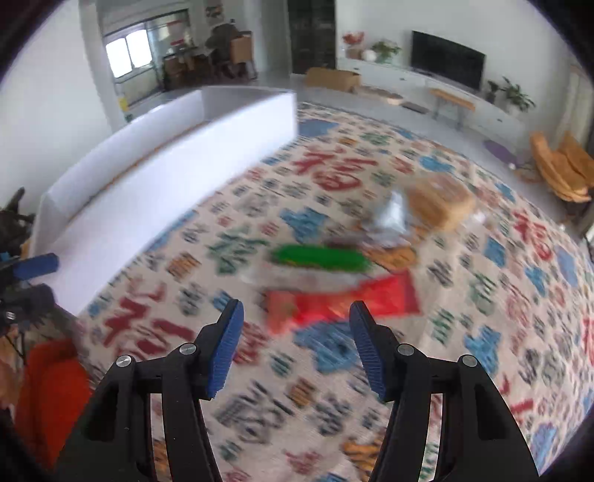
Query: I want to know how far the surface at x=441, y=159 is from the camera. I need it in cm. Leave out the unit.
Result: 35.5
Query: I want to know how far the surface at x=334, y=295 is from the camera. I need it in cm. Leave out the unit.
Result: 20.4
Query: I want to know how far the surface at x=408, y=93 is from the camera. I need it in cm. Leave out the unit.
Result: 193.5
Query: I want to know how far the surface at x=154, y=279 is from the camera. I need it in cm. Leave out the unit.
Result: 22.9
